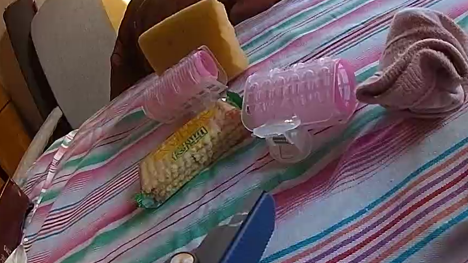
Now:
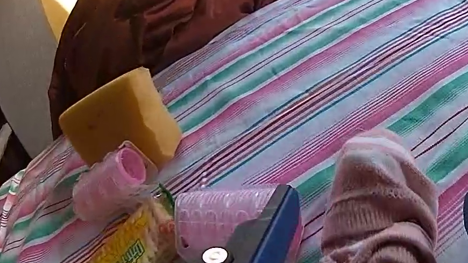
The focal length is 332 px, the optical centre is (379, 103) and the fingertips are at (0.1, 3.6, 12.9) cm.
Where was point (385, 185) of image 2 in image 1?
[427, 25]
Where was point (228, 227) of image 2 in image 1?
[295, 89]
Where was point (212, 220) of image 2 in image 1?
[280, 84]
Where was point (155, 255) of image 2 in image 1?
[218, 135]
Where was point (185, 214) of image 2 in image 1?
[255, 86]
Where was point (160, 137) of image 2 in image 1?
[233, 50]
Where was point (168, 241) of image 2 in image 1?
[232, 123]
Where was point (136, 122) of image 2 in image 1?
[213, 35]
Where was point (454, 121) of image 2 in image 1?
out of view
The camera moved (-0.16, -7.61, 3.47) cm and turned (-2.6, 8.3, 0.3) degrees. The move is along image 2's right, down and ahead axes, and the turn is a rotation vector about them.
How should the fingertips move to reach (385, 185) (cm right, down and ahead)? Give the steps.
Same point in image 1: (427, 25)
Lens distortion: small
Without the rotation = (427, 25) rotated by (2.6, -8.3, -0.3) degrees = (378, 10)
Parallax in y = 10 - 185 = -175 px
Pixels from centre = 10 - 103 = -93 px
Depth = (focal length * move down - pixels from centre * move ahead) / parallax = (332 * (-7.61) - (-93) * 3.47) / (-175) = (-2526.52 - (-322.71)) / (-175) = -2203.81 / (-175) = 12.6 cm
Right of the camera = (x - centre x) * depth / focal length = (385 - 379) * 12.6 / 332 = 0.2 cm
Down from the camera = (y - centre y) * depth / focal length = (185 - 103) * 12.6 / 332 = 3.1 cm
From the fingertips = (right, down, depth) - fingertips = (0.2, 3.1, 12.6) - (0.1, 3.6, 12.9) = (0.1, -0.5, -0.3) cm
Between the fingers? yes
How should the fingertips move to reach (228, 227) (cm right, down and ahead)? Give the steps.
Same point in image 1: (295, 89)
Lens distortion: too large to triangulate
Estimated depth: about 13.8 cm
Right of the camera: about -7.2 cm
Down from the camera: about 5.9 cm
From the fingertips = (right, down, depth) - fingertips = (-7.2, 5.9, 13.8) - (0.1, 3.6, 12.9) = (-7.3, 2.3, 0.9) cm
Between the fingers? no
